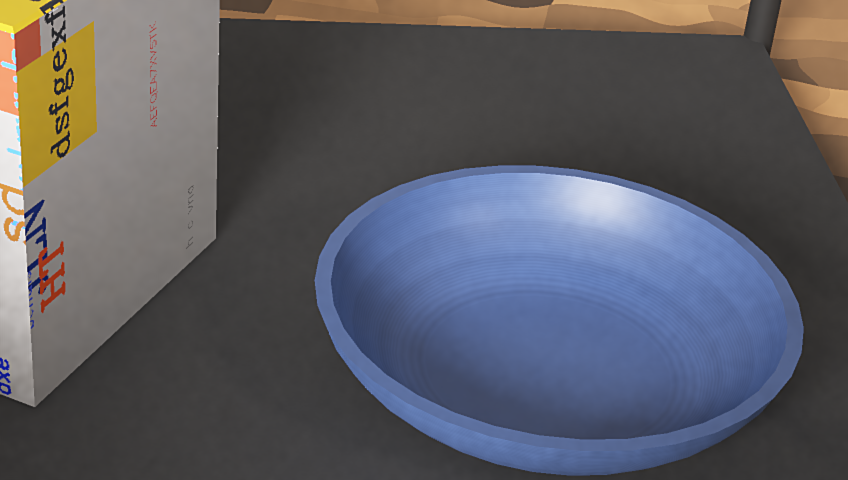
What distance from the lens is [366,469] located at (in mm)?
315

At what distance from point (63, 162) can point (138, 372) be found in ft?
0.16

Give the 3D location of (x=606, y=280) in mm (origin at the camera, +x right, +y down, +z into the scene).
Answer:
(38, 8, 361)

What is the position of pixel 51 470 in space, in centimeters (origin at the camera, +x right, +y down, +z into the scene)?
(-6.6, 4.1, 30.8)

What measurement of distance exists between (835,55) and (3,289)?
0.27 m

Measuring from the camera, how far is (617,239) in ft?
1.19

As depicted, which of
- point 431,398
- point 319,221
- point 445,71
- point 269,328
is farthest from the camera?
point 445,71

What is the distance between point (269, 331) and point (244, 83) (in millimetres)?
103

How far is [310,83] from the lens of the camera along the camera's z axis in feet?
1.43

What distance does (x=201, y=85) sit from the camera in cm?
34.5

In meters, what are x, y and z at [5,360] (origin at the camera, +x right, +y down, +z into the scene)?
(-0.076, 0.022, 0.318)

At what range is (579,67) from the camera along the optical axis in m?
0.45

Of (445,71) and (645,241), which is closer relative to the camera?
(645,241)

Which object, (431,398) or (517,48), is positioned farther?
(517,48)

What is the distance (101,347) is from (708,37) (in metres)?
0.21

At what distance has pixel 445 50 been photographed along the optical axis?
45.6 cm

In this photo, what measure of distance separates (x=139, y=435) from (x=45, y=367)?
22 mm

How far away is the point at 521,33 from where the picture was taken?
0.47 meters

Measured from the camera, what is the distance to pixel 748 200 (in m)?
0.41

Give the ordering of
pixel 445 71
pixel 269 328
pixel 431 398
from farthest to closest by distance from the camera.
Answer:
1. pixel 445 71
2. pixel 269 328
3. pixel 431 398

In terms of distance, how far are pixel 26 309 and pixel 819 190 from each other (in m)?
0.19

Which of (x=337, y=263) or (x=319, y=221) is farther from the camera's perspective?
(x=319, y=221)

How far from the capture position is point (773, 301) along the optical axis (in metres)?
0.34
